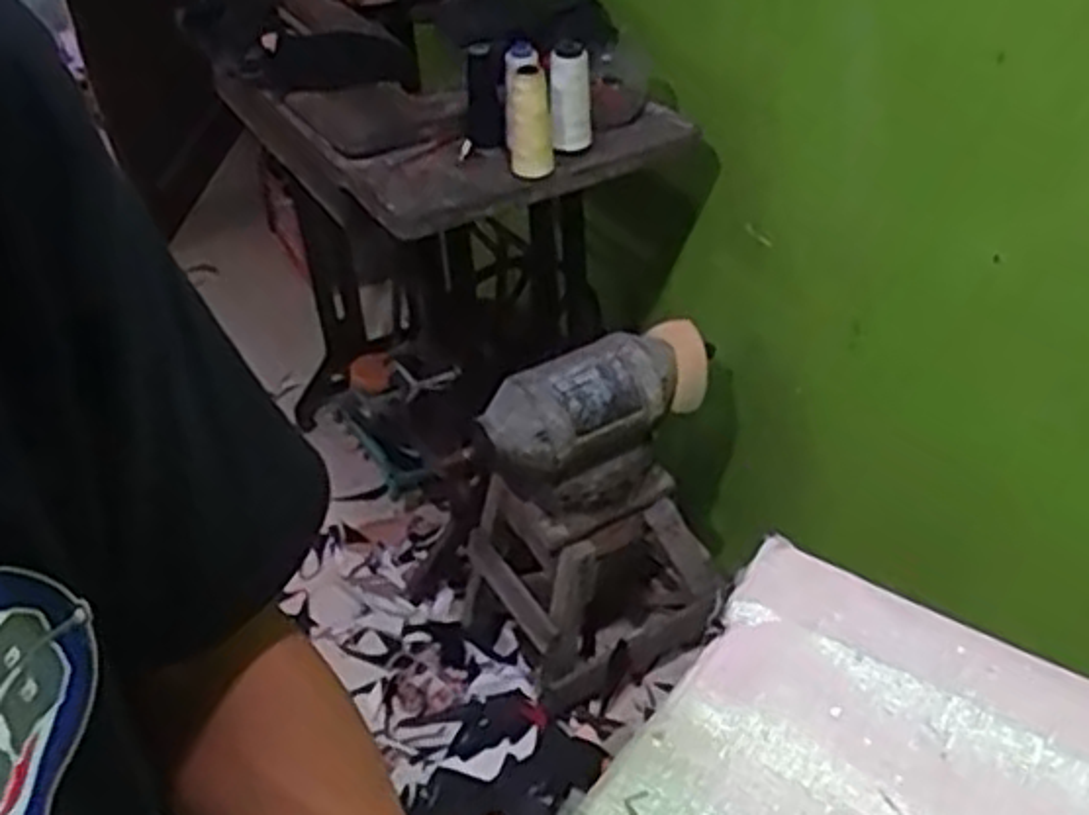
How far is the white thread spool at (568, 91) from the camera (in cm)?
122.2
